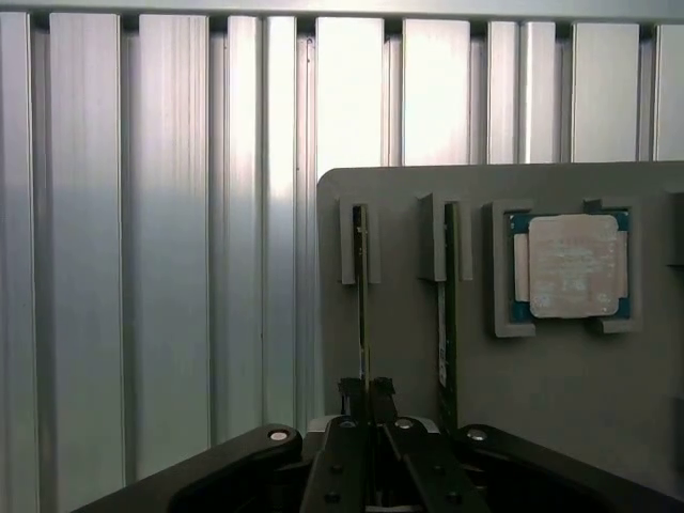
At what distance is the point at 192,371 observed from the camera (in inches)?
7.56

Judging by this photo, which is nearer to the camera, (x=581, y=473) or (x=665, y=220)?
(x=581, y=473)

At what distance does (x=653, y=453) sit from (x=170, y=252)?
0.786 ft

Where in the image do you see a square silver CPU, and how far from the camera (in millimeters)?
(575, 265), 174 millimeters

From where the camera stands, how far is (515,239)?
174 millimetres

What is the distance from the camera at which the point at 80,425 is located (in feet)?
0.626

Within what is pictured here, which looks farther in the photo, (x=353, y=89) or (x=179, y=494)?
(x=353, y=89)

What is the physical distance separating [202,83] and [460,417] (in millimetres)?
190

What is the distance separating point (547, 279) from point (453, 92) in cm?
9.4

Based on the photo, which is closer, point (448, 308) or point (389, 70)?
point (448, 308)

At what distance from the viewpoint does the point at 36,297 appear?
0.189 meters

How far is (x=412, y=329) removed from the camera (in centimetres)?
18.6

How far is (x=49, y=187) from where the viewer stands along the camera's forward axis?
189 millimetres

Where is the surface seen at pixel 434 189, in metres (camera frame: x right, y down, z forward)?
(0.041, -0.032, 0.186)

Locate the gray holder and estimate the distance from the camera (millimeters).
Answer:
(557, 406), 189 millimeters

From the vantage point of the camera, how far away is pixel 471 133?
0.194 metres

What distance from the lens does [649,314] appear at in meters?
0.189

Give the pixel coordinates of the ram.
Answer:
[363, 310]

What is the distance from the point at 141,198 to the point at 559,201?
188 millimetres

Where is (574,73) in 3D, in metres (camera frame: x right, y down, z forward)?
(0.109, -0.088, 0.194)
